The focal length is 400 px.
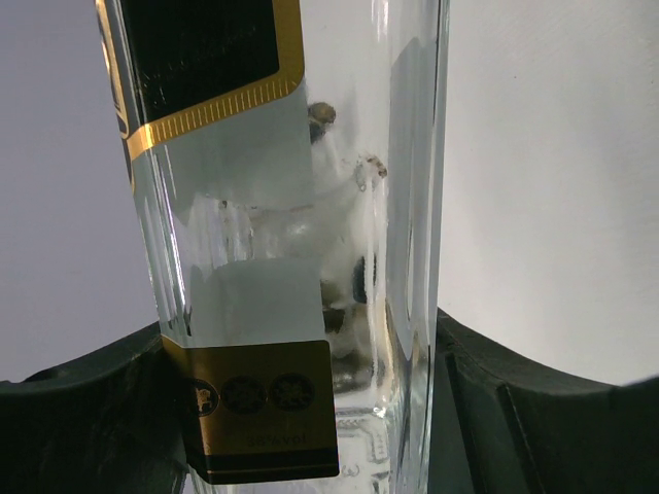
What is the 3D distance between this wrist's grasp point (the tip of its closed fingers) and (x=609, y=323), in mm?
204

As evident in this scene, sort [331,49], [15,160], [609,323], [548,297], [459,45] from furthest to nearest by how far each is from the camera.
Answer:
[15,160] → [459,45] → [548,297] → [609,323] → [331,49]

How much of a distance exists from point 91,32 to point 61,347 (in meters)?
0.558

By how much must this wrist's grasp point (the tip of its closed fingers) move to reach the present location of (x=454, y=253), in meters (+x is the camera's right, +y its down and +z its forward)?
(0.113, -0.017, 0.203)

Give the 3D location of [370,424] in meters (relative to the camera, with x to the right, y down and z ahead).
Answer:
(0.008, 0.038, 0.089)

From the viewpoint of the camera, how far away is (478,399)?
0.077 metres

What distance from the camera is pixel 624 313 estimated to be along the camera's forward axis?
238mm

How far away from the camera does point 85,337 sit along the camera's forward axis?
628mm

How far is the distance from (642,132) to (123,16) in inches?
10.02

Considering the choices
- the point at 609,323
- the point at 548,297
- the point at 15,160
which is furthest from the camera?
the point at 15,160

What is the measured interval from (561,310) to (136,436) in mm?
273

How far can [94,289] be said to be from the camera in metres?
0.646

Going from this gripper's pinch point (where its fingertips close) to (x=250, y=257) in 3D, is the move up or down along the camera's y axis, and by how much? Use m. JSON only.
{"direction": "up", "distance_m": 0.018}

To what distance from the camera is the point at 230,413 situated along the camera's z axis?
8.5cm

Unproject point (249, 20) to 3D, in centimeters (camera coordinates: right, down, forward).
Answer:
(-1.4, -4.0, 6.8)

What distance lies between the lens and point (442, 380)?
10.0 cm

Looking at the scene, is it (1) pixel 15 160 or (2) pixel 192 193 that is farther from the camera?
(1) pixel 15 160

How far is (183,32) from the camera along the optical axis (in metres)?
0.068

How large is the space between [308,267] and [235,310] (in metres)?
0.017

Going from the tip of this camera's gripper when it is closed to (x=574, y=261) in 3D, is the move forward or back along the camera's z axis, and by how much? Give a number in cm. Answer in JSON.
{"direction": "forward", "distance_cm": 11.1}

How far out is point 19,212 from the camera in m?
0.623

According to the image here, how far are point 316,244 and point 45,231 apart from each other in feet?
2.350

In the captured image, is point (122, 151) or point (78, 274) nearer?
point (78, 274)

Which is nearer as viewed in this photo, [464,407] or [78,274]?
[464,407]

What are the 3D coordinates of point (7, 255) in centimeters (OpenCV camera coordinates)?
(-49.4, 0.6, 60.6)

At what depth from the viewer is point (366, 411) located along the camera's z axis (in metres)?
0.088

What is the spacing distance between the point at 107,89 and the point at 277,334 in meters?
0.810
